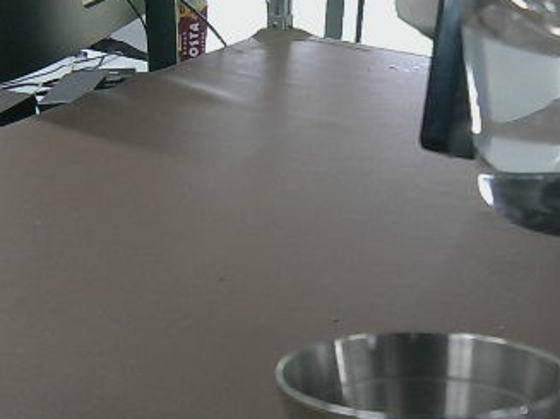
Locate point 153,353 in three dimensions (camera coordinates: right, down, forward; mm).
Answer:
(-77, 88, 495)

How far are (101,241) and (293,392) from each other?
1.728ft

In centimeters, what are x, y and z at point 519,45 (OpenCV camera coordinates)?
(4.7, -3.2, 15.3)

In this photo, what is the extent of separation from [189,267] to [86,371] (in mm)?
140

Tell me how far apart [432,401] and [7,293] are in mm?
457

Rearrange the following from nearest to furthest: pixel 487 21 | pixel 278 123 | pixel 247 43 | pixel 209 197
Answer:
pixel 487 21
pixel 209 197
pixel 278 123
pixel 247 43

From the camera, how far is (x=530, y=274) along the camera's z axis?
1.991 feet

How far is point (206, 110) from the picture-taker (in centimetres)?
94.1

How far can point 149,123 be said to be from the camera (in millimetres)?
885

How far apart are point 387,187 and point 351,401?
0.624 m

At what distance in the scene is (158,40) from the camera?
3.622 feet

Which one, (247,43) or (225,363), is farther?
(247,43)

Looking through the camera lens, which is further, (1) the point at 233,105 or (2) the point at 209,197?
(1) the point at 233,105

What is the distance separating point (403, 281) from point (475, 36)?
44.2cm

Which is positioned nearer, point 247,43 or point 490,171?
point 490,171

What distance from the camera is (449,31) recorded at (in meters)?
0.174

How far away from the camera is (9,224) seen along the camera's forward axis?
645 mm

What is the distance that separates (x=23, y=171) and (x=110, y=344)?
30.0cm

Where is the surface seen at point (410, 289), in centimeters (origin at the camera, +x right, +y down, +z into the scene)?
(9.5, 5.9, 57.7)

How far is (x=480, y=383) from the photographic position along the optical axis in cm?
14.4

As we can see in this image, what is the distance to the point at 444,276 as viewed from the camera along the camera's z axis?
0.599 meters

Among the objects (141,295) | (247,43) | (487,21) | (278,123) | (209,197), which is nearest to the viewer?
(487,21)

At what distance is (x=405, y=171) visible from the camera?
798mm
